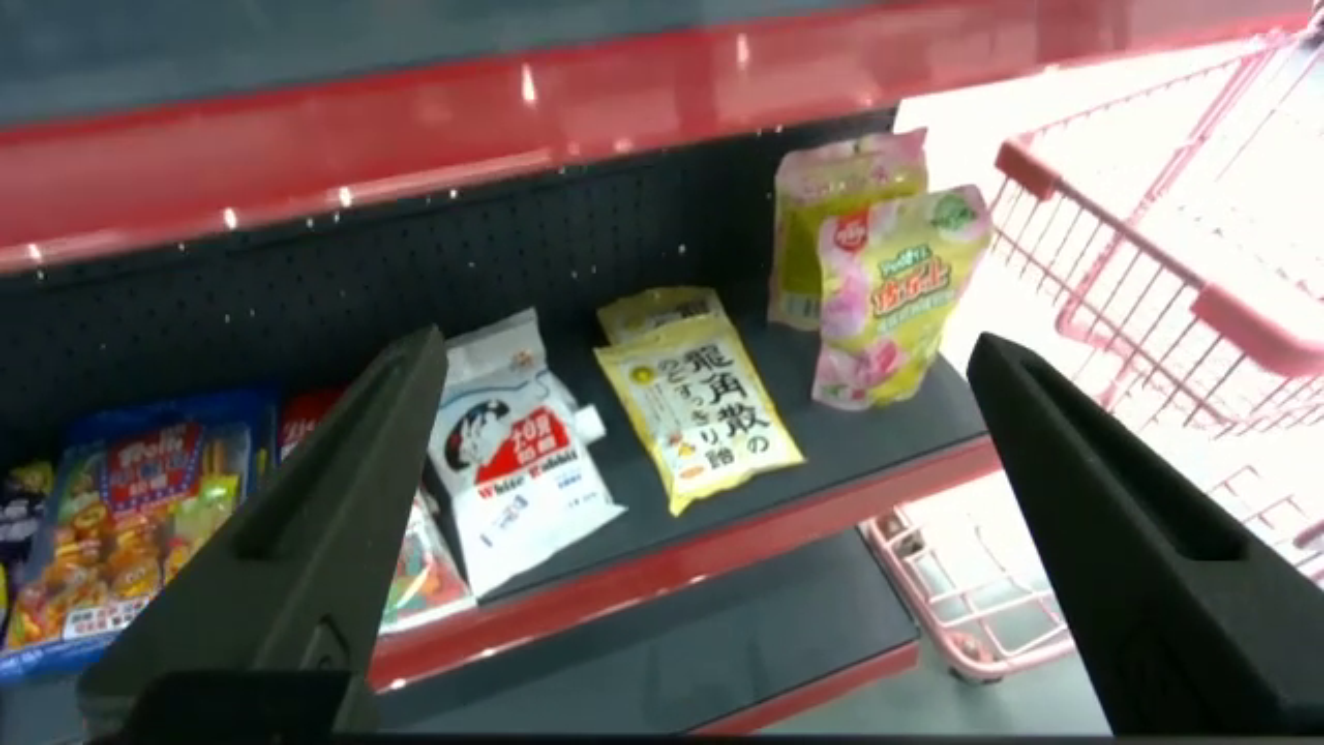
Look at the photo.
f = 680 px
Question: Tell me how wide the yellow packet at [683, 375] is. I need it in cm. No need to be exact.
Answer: For the yellow packet at [683, 375], the width is 13 centimetres.

